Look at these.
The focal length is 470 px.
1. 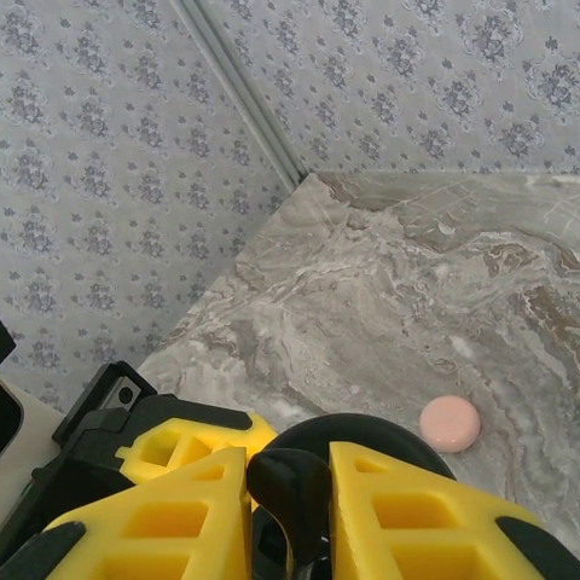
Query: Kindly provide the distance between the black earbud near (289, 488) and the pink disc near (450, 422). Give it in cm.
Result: 34.7 cm
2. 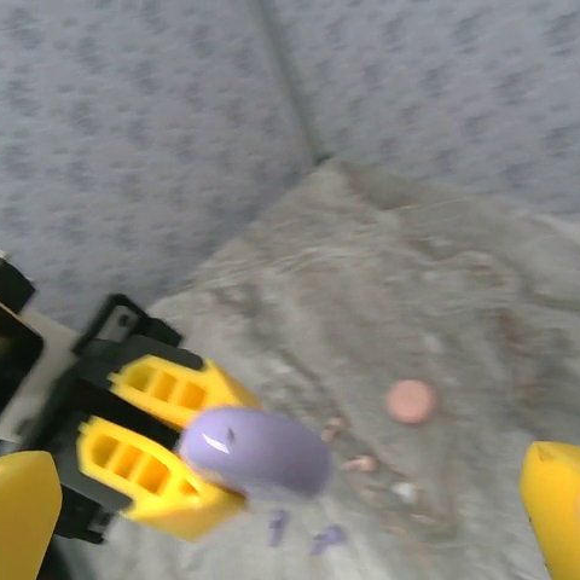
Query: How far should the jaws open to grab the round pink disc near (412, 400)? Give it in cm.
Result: 5.2 cm
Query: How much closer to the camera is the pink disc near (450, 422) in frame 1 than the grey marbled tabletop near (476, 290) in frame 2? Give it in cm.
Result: 20.3 cm
